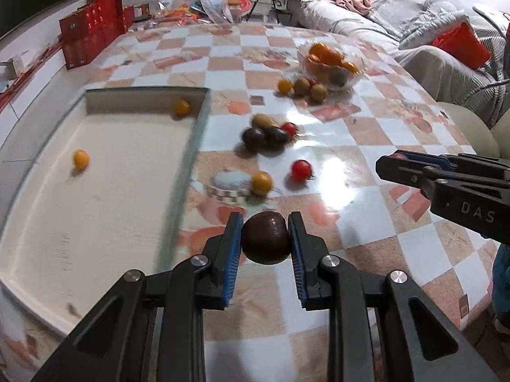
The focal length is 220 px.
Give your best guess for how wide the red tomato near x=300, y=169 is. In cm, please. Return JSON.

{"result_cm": 2.3}

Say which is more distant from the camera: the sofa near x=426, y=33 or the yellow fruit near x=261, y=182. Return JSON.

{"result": "sofa"}

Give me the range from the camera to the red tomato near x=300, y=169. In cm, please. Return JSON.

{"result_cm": 22.0}

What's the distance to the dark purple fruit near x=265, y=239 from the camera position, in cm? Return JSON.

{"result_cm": 10.4}

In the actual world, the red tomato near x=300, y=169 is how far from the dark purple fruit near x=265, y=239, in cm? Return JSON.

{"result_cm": 12.5}

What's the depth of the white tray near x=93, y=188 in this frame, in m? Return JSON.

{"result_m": 0.183}

